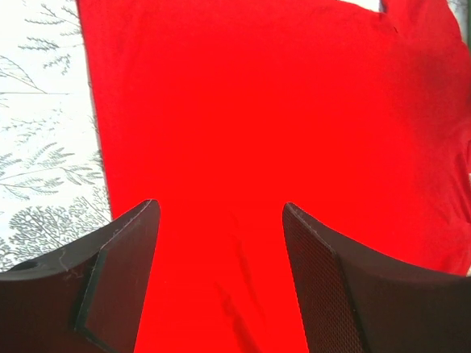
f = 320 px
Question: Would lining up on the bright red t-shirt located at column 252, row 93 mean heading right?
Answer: yep

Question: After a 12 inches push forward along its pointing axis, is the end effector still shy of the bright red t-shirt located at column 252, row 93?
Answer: nope

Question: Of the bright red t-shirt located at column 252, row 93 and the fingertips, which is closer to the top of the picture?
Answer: the bright red t-shirt located at column 252, row 93

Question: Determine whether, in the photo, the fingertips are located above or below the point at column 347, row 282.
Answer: above

